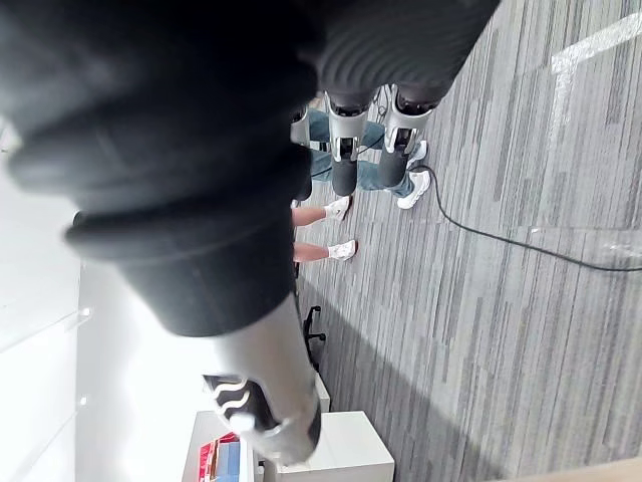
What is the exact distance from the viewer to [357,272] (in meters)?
2.02

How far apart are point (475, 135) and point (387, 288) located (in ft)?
2.70

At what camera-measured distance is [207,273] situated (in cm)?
5.3

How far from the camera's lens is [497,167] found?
3.291 ft

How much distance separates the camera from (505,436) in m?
0.87

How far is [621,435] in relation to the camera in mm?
605

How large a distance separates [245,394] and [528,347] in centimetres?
100.4

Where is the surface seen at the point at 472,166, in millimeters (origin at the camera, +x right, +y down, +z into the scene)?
(586, -315, 1108)

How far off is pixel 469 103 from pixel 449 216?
0.43 meters

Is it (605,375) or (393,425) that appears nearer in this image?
(605,375)

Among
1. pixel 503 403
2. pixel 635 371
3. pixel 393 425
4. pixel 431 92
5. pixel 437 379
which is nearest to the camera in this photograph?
pixel 431 92

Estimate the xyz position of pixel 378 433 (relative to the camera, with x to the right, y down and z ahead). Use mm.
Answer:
(340, 919, 1552)

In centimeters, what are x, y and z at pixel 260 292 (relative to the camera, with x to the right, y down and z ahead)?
(-1.0, 0.8, 6.0)

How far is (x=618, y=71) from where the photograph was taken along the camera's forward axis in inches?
26.81

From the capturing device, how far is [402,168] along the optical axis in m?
0.17

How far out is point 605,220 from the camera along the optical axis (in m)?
0.68

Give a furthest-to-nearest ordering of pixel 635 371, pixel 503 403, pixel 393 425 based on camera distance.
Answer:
pixel 393 425
pixel 503 403
pixel 635 371

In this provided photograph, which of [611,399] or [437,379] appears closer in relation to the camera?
[611,399]

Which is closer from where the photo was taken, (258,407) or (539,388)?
(258,407)

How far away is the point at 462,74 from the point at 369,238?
3.116 ft

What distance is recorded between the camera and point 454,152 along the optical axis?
1.21 m

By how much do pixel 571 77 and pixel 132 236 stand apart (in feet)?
3.70

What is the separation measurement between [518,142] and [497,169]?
0.10 meters
